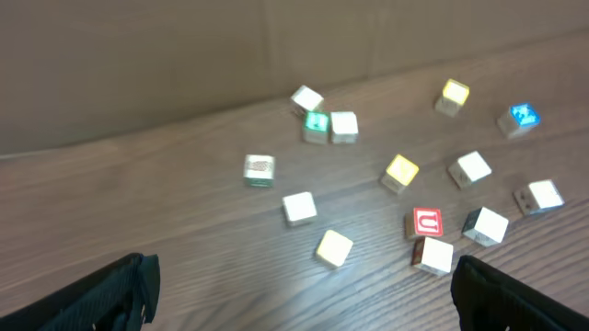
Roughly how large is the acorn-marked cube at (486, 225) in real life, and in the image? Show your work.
True size ≈ 3.9 cm
Edge pixels: (478, 242), (493, 211)
Apparent size = √((493 − 478)² + (242 − 211)²) = 34 px
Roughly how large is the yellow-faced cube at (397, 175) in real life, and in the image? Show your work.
True size ≈ 4.1 cm
Edge pixels: (389, 188), (409, 160)
Apparent size = √((409 − 389)² + (188 − 160)²) = 34 px
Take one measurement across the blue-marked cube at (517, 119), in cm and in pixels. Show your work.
True size ≈ 3.8 cm
Edge pixels: (510, 109), (526, 132)
Apparent size = √((526 − 510)² + (132 − 109)²) = 28 px
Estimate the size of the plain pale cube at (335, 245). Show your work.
True size ≈ 3.4 cm
Edge pixels: (327, 263), (341, 234)
Apparent size = √((341 − 327)² + (263 − 234)²) = 32 px
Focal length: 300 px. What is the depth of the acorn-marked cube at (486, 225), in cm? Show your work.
Depth = focal length × true size / apparent size = 300 × 3.9 / 34 = 34.4 cm
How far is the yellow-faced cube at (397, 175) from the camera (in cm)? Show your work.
Depth = focal length × true size / apparent size = 300 × 4.1 / 34 = 36.2 cm
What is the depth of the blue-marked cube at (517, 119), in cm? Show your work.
Depth = focal length × true size / apparent size = 300 × 3.8 / 28 = 40.7 cm
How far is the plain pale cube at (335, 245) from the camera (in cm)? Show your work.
Depth = focal length × true size / apparent size = 300 × 3.4 / 32 = 31.9 cm
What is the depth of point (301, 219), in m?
0.336
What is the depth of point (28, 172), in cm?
39.5
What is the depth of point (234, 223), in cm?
36.3
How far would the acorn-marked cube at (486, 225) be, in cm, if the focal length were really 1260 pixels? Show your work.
Depth = focal length × true size / apparent size = 1260 × 3.9 / 34 = 144.5 cm
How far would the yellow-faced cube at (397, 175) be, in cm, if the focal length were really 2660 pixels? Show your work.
Depth = focal length × true size / apparent size = 2660 × 4.1 / 34 = 320.8 cm
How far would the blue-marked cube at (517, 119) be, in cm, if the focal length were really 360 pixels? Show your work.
Depth = focal length × true size / apparent size = 360 × 3.8 / 28 = 48.9 cm
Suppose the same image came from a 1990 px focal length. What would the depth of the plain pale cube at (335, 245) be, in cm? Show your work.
Depth = focal length × true size / apparent size = 1990 × 3.4 / 32 = 211.4 cm
